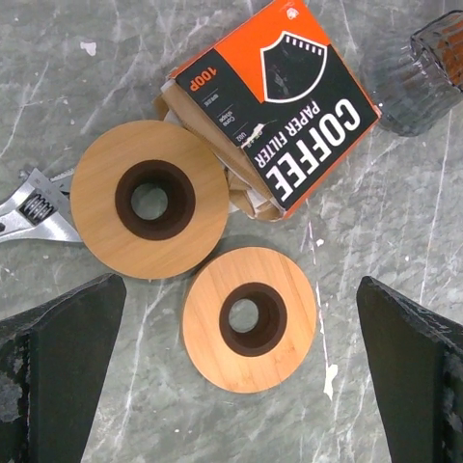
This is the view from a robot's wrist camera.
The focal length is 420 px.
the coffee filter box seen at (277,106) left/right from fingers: 2.1 centimeters to the right
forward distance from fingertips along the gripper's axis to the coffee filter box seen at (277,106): 20.4 centimeters
